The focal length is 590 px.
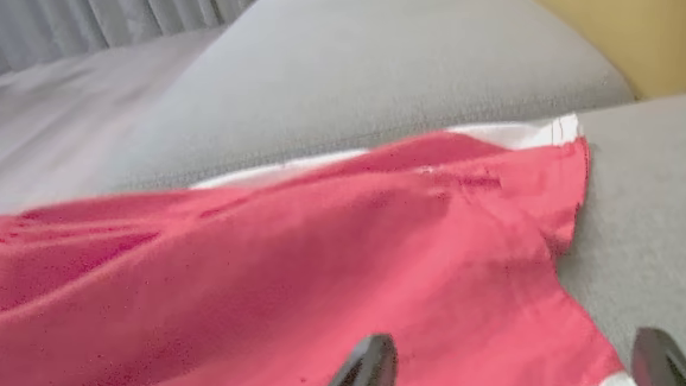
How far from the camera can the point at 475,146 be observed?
1.073 feet

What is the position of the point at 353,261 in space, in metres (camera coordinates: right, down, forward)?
(0.004, 0.026, 0.231)

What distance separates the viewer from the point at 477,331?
19.2 centimetres

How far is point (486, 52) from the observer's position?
2.115 ft

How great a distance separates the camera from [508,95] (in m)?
0.575

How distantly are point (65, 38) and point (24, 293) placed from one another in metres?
3.837

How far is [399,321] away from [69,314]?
106 mm

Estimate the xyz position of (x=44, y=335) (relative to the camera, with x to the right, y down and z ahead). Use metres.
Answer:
(-0.095, 0.047, 0.214)

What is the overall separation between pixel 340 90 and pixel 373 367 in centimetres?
55.3

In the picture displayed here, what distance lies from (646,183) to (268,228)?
6.99 inches

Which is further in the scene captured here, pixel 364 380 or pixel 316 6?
pixel 316 6

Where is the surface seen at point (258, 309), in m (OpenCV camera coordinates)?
(-0.030, 0.042, 0.222)

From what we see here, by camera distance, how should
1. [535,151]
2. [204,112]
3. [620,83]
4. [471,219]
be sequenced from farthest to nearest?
[204,112]
[620,83]
[535,151]
[471,219]

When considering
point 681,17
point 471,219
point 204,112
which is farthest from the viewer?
point 204,112

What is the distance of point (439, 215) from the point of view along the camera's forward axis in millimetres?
240

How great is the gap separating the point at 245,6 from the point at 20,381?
3613 mm

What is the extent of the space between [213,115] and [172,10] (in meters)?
3.230

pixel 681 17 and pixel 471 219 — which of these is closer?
pixel 471 219

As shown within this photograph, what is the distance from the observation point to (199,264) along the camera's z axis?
0.222m

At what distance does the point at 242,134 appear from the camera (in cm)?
62.0

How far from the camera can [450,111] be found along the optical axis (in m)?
0.575

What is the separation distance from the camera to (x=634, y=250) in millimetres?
223
